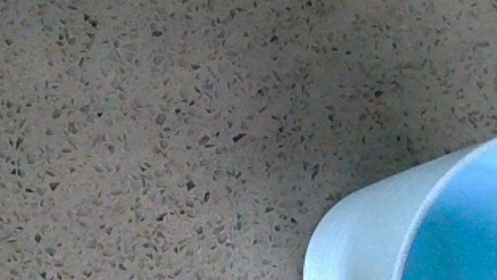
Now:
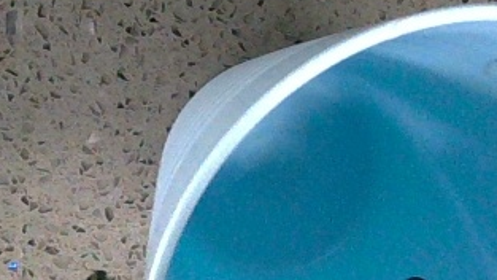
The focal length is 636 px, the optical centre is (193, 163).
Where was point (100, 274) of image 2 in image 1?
on the gripper
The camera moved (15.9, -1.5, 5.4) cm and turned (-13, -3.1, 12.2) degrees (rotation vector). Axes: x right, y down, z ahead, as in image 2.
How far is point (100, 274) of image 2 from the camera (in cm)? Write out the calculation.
Match in image 1: it moves with the camera, so can't triangulate
Depth ≈ 9.9 cm
